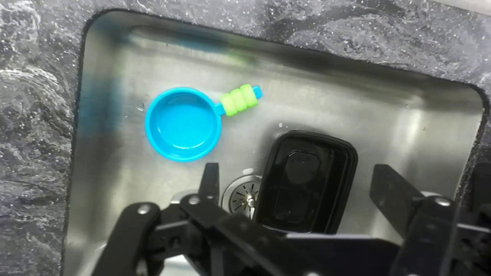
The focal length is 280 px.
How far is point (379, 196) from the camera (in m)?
0.150
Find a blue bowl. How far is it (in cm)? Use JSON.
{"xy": [183, 121], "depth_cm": 47.3}
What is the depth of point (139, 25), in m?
0.420
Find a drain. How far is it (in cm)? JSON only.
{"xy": [239, 198], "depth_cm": 52.5}
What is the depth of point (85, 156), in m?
0.388
